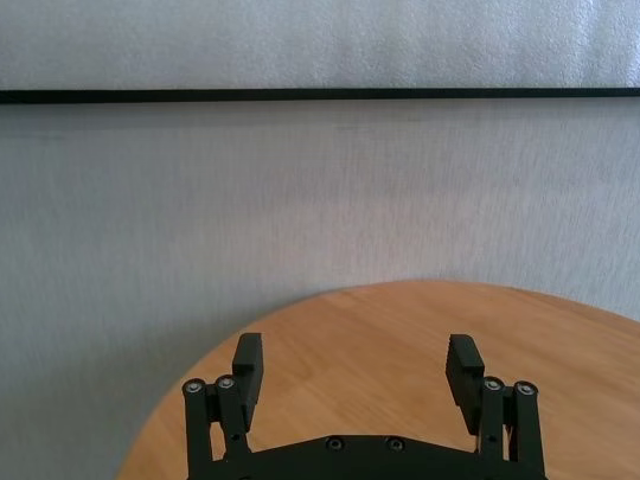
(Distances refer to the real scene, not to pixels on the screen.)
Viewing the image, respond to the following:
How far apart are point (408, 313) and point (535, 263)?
0.247m

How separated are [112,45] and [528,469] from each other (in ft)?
1.419

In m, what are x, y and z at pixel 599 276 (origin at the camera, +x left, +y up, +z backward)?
(-0.433, -0.057, -0.712)

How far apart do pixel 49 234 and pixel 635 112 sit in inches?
28.83

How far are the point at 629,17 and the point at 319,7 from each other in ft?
1.220

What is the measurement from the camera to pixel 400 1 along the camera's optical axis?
0.455 m

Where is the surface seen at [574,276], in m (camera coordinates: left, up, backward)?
(-0.386, -0.056, -0.697)

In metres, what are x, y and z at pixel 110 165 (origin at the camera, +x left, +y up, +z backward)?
(0.212, 0.076, -0.470)

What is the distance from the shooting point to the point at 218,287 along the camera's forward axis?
556mm

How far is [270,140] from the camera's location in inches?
19.72

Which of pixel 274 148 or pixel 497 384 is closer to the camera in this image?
pixel 497 384

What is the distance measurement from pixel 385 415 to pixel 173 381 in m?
0.310

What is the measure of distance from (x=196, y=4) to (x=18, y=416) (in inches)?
20.08

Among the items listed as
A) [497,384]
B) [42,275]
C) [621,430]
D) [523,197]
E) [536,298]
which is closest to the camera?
[497,384]

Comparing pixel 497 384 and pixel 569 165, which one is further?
pixel 569 165

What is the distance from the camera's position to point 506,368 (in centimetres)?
45.6

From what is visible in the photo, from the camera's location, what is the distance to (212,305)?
564 millimetres

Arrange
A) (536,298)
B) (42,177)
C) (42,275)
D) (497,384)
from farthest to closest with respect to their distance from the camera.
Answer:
(536,298) > (42,275) > (42,177) > (497,384)

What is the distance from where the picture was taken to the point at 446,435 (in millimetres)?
380

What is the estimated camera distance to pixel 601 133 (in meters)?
0.606

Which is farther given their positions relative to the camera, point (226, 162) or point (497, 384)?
point (226, 162)

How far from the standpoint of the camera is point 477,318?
538mm

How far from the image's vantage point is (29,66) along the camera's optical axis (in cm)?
39.0
